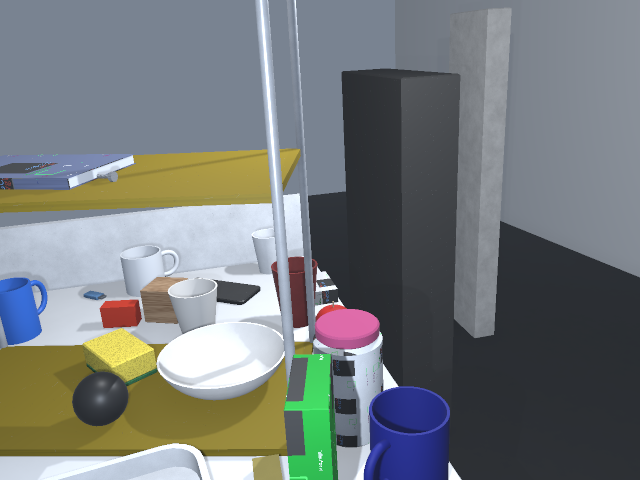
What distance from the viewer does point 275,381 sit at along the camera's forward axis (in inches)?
31.21

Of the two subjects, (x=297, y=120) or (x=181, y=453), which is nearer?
(x=181, y=453)

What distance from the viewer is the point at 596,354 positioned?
2.568 metres

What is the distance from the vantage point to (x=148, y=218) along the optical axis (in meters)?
1.272

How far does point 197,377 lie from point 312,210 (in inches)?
167.85

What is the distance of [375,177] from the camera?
1982 millimetres

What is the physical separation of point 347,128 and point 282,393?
1621 millimetres

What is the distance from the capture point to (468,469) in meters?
1.929

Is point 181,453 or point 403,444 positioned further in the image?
point 181,453

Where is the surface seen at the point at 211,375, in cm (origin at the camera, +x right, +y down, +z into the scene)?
(-15.5, 19.4, 80.9)

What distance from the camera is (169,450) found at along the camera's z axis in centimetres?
64.3

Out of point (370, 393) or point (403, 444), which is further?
point (370, 393)

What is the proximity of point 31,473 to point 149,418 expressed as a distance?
0.142 meters

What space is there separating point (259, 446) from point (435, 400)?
0.215 m

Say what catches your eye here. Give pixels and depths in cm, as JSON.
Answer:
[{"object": "mug", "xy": [20, 309], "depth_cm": 94.8}, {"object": "cup", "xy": [194, 307], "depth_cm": 92.4}]

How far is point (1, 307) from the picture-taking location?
934mm

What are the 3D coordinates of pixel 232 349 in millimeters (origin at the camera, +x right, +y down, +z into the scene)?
(-132, 166, 854)

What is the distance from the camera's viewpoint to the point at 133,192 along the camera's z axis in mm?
592
